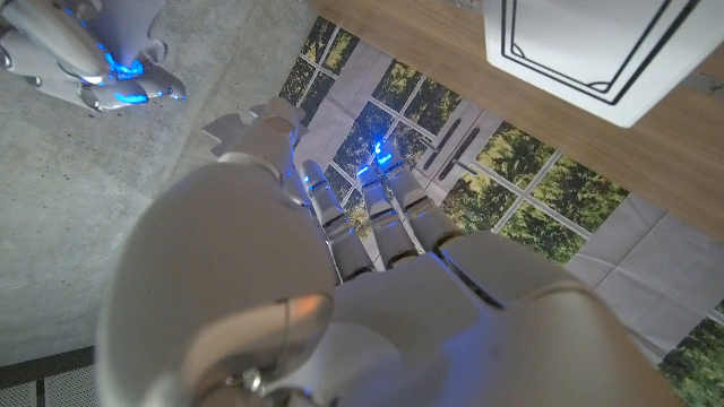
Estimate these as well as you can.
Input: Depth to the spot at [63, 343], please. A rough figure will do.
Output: Depth: 98 cm.
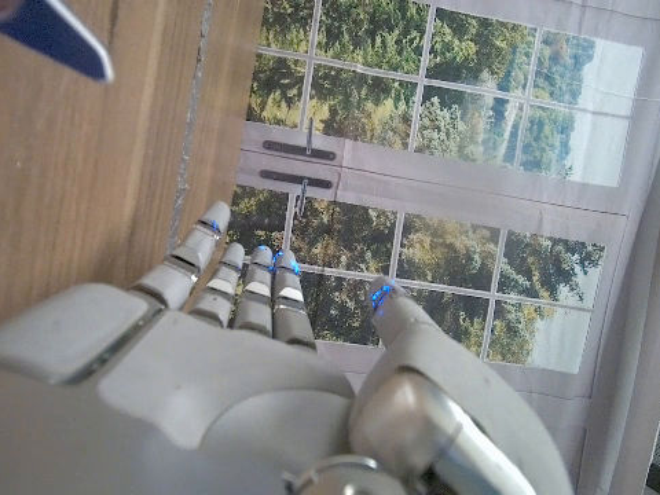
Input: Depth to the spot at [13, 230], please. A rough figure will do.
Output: Depth: 10 cm.
